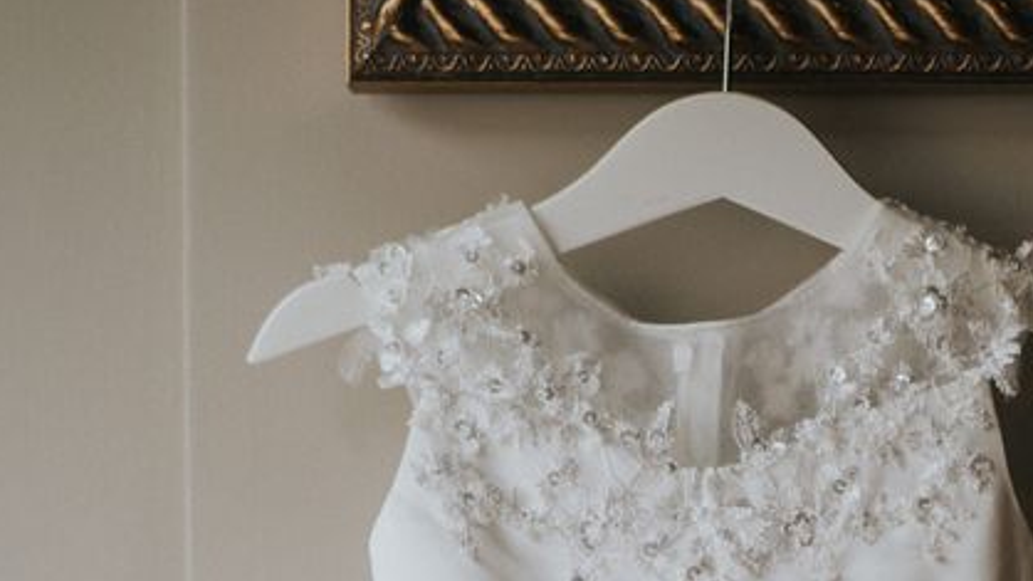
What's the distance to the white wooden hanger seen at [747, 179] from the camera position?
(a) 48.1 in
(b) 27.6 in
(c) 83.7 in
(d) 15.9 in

a

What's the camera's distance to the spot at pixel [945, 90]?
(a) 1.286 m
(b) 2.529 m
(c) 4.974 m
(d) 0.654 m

a

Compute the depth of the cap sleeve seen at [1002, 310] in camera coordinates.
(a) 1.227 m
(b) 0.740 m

a

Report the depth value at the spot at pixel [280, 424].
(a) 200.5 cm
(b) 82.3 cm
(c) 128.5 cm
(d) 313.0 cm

c

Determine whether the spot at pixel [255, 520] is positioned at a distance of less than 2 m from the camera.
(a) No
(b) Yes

b

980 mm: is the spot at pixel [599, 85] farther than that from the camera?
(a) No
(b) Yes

b

